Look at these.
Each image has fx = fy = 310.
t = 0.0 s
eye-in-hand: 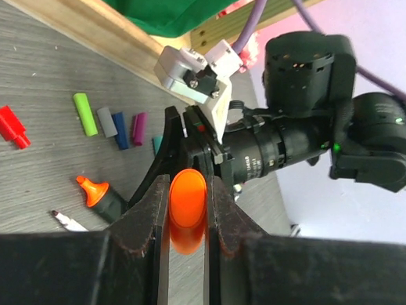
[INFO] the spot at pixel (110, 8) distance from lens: 11.2 in
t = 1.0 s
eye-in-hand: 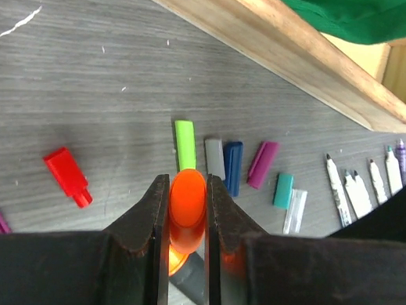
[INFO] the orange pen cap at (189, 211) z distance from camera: 4.6 in
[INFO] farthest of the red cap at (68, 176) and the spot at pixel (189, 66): the spot at pixel (189, 66)
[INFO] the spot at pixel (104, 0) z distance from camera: 6.5 in
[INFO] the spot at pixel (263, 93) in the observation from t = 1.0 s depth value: 9.9 in
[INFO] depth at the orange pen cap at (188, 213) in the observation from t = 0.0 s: 4.6 in
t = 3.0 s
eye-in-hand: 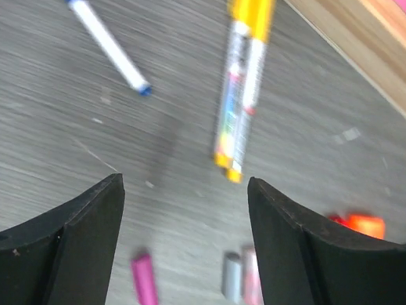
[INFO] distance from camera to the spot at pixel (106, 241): 4.3 in
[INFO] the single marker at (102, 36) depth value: 7.6 in
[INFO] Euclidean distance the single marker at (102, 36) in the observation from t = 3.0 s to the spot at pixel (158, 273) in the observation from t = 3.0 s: 6.5 in
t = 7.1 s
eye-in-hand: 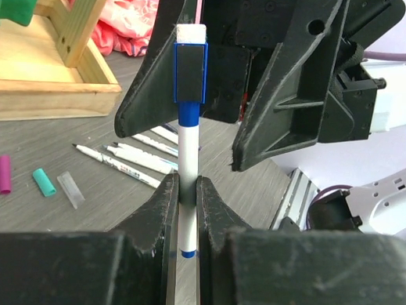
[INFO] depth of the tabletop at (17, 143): 13.3 in
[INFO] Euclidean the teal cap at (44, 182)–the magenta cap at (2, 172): 1.6 in
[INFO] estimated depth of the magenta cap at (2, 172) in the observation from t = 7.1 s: 11.7 in
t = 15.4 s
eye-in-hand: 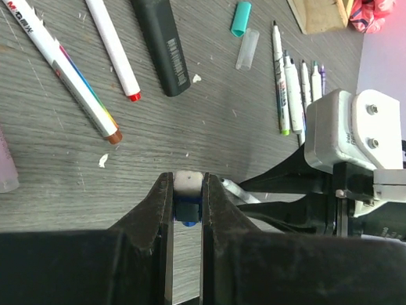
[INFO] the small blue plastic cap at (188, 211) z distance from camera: 5.1 in
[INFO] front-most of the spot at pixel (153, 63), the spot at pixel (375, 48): the spot at pixel (153, 63)
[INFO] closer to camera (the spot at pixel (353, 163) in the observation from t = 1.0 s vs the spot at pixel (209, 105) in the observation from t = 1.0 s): the spot at pixel (209, 105) in the observation from t = 1.0 s
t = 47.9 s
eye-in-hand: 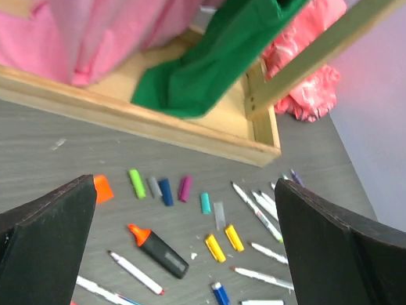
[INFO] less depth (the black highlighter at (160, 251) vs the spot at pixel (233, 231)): the black highlighter at (160, 251)
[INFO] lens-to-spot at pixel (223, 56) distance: 14.6 in
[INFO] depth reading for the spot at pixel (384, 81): 29.6 in
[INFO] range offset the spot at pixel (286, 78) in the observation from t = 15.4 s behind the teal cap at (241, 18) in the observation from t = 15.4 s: 3.8 in
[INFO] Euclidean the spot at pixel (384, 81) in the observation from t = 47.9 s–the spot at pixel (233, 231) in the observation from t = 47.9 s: 22.0 in
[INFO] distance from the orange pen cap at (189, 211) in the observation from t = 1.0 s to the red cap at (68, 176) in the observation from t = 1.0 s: 3.1 in
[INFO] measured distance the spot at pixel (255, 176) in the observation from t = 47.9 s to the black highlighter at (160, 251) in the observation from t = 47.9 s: 9.6 in
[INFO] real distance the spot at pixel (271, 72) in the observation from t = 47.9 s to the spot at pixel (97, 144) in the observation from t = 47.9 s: 14.7 in
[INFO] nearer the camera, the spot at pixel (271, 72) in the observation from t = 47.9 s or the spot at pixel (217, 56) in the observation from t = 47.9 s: the spot at pixel (217, 56) in the observation from t = 47.9 s
